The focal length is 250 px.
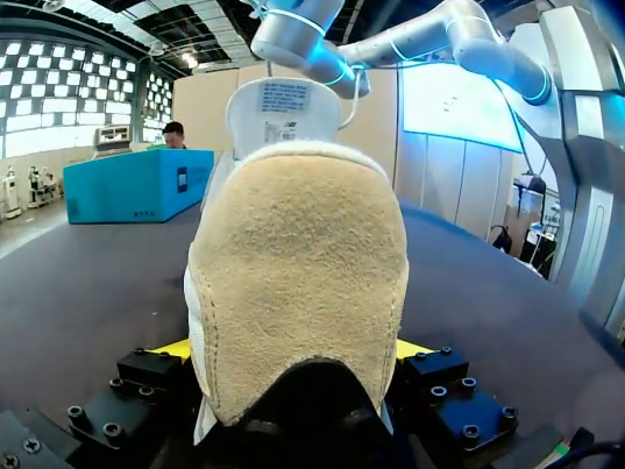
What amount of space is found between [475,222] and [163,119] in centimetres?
707.6

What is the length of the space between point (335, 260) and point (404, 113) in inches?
84.91

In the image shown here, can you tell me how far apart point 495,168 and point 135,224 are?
115.66 inches

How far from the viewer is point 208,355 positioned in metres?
0.062

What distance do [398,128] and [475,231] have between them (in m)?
1.429

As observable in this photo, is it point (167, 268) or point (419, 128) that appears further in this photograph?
point (419, 128)

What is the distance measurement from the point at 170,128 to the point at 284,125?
2042mm

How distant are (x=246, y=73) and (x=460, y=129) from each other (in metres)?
2.069

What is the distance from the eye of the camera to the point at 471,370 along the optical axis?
0.124 m

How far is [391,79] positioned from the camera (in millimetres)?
1849

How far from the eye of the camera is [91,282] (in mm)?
184

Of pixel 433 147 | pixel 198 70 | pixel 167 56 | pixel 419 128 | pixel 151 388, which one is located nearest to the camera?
pixel 151 388

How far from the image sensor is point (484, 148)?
2.008m

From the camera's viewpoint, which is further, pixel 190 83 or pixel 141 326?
pixel 190 83

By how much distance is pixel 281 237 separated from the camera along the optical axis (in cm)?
6.0

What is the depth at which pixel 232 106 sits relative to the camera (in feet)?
0.455

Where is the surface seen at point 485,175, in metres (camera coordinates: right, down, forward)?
(1.878, -0.652, 2.118)

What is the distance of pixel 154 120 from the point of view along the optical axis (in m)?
4.988

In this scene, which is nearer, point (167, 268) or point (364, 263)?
point (364, 263)

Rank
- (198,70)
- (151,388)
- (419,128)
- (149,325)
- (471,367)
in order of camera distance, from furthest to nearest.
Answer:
(198,70) > (419,128) > (149,325) > (471,367) > (151,388)

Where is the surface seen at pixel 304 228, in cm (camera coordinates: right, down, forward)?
(-0.2, -0.1, 6.0)

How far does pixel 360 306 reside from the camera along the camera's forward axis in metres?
0.066

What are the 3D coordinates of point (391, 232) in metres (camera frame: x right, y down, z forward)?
(0.022, -0.001, 0.065)
